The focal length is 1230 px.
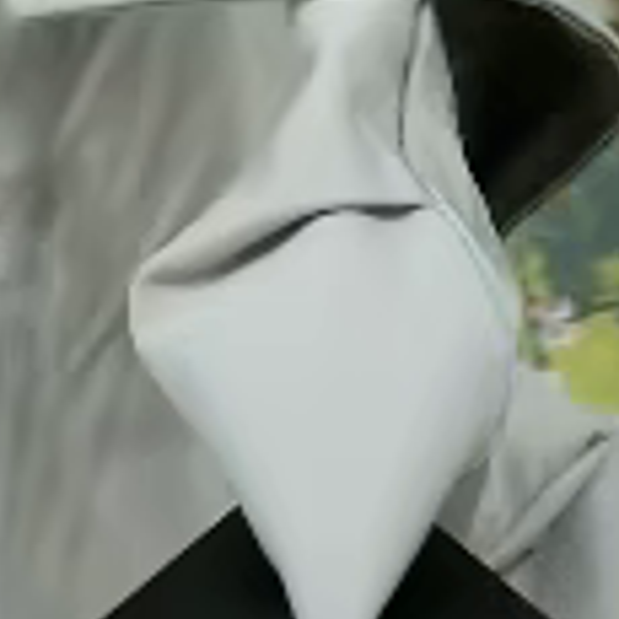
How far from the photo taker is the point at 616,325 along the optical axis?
1.790 ft

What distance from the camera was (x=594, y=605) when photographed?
451mm

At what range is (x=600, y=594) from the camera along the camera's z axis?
454 mm

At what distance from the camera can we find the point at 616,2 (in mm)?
772

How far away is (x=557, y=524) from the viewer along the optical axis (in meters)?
0.482

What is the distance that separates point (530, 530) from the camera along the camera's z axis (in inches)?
18.73

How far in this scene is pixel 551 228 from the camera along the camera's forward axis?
60.6cm
